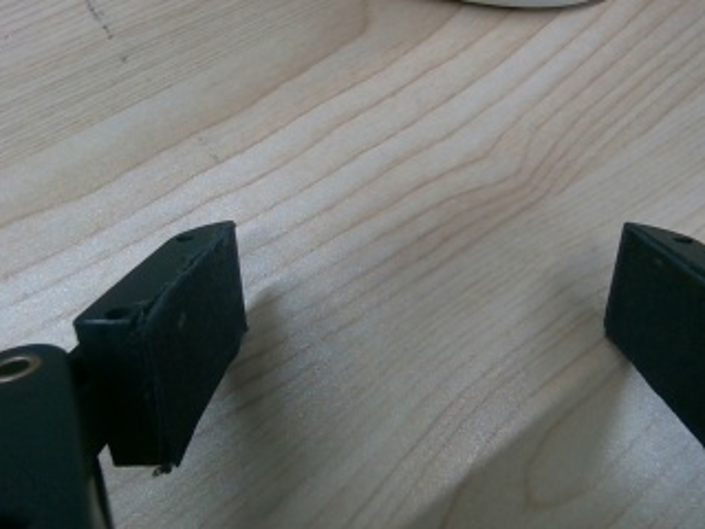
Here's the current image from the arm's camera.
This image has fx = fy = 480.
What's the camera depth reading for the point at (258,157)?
Maybe 0.124 m.
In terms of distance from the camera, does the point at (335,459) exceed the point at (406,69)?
No
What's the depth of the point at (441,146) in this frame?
Estimated at 0.121 m.
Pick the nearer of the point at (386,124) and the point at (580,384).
The point at (580,384) is the nearer one.
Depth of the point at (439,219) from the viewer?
I'd estimate 0.113 m.
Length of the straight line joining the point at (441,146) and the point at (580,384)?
I'd say 0.066 m.
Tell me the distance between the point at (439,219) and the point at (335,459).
I'd say 0.058 m.
